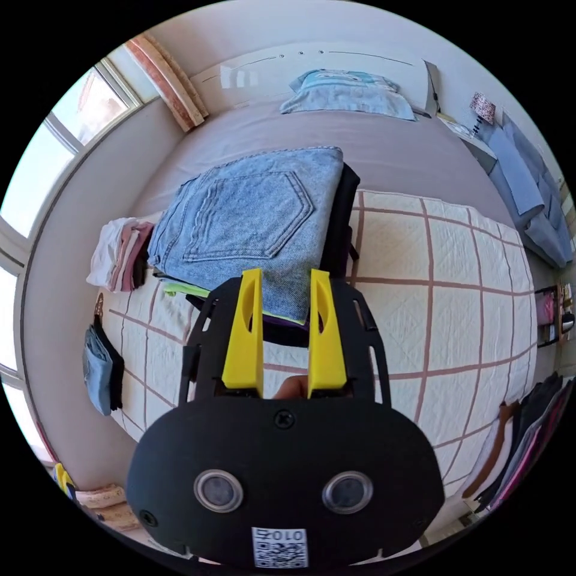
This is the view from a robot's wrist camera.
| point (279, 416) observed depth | 4.6 centimetres. |
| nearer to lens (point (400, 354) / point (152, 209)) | Point (400, 354). |
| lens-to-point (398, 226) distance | 32.8 centimetres. |
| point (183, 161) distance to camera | 68.2 centimetres. |
